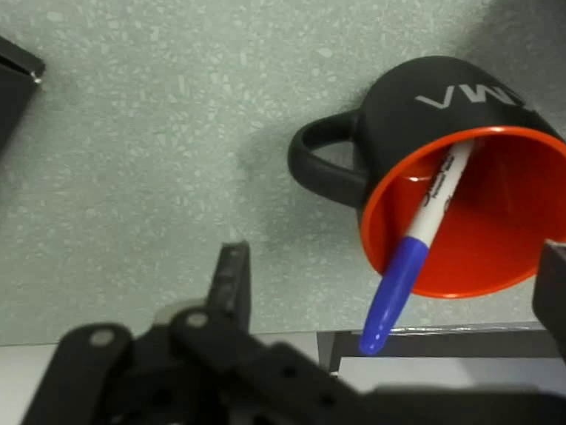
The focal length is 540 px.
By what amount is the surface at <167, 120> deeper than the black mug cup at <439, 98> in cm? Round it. around 7 centimetres
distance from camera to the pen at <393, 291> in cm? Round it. around 22 centimetres
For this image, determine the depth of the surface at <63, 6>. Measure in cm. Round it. around 24 centimetres
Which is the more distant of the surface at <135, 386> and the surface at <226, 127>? the surface at <226, 127>
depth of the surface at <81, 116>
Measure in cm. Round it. around 28 centimetres
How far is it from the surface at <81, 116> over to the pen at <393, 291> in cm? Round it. around 18 centimetres
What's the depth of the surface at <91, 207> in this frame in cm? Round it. around 32 centimetres
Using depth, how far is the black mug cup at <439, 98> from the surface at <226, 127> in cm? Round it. around 12 centimetres
